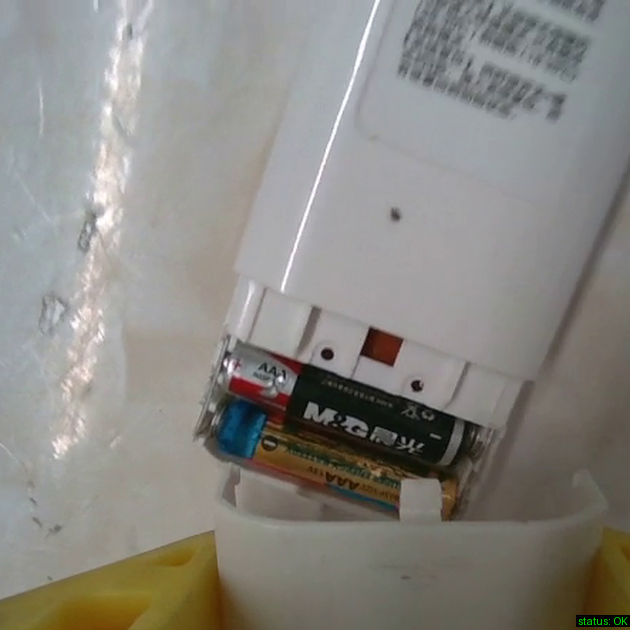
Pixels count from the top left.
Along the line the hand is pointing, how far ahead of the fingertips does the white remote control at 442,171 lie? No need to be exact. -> Roughly 18mm
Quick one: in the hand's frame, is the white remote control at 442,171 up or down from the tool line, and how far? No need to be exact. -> Up: 60mm
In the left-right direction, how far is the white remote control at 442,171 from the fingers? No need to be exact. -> Right: 6mm
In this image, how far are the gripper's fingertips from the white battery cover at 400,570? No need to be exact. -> Roughly 22mm
